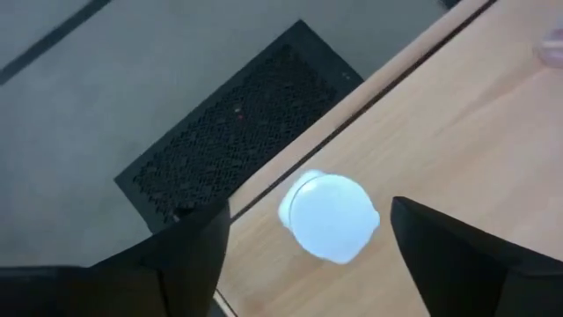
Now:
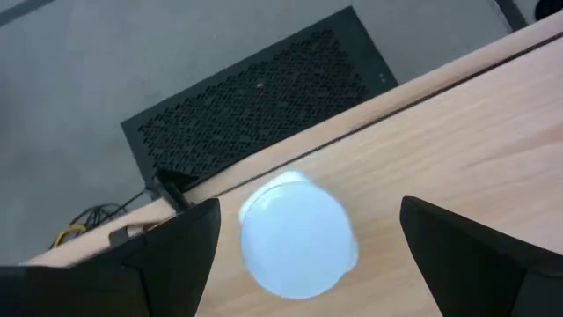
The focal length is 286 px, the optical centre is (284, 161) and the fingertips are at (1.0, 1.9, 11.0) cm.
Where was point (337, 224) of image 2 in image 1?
[358, 196]
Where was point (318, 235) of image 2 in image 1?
[347, 209]
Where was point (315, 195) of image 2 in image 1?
[335, 181]
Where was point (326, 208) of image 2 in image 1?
[347, 187]
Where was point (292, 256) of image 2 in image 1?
[331, 231]
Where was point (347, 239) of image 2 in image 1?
[369, 203]
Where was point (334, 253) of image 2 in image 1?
[361, 216]
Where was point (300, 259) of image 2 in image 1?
[338, 231]
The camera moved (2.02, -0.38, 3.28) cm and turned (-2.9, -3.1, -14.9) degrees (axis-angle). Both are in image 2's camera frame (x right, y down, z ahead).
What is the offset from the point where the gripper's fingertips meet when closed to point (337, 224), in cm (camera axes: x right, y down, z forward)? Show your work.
Same point in image 1: (358, 196)
Lens distortion: small
Corrected for the turn = (358, 196) rotated by (2.9, 3.1, 14.9) degrees = (364, 202)
Disparity in x = 364 - 337 = 27 px
Pixels from centre = 364 - 284 = 80 px
Depth = (focal length * move right - pixels from centre * move ahead) / disparity = (286 * 2.02 - 80 * 3.28) / 27 = (577.72 - 262.4) / 27 = 315.32 / 27 = 11.7 cm
Right of the camera = (x - centre x) * depth / focal length = (337 - 284) * 11.7 / 286 = 2.2 cm
Down from the camera = (y - centre y) * depth / focal length = (224 - 161) * 11.7 / 286 = 2.6 cm
Offset = (right, down, depth) - fingertips = (2.2, 2.6, 11.7) - (1.0, 1.9, 11.0) = (1.2, 0.7, 0.7) cm
Between the fingers? yes
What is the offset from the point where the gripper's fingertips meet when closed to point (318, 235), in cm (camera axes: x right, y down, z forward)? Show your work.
Same point in image 1: (347, 209)
Lens distortion: small
Corrected for the turn = (347, 209) rotated by (2.9, 3.1, 14.9) degrees = (350, 211)
Disparity in x = 350 - 318 = 32 px
Pixels from centre = 350 - 284 = 66 px
Depth = (focal length * move right - pixels from centre * move ahead) / disparity = (286 * 2.02 - 66 * 3.28) / 32 = (577.72 - 216.48) / 32 = 361.24 / 32 = 11.3 cm
Right of the camera = (x - centre x) * depth / focal length = (318 - 284) * 11.3 / 286 = 1.3 cm
Down from the camera = (y - centre y) * depth / focal length = (235 - 161) * 11.3 / 286 = 2.9 cm
Offset = (right, down, depth) - fingertips = (1.3, 2.9, 11.3) - (1.0, 1.9, 11.0) = (0.3, 1.0, 0.3) cm
Between the fingers? maybe
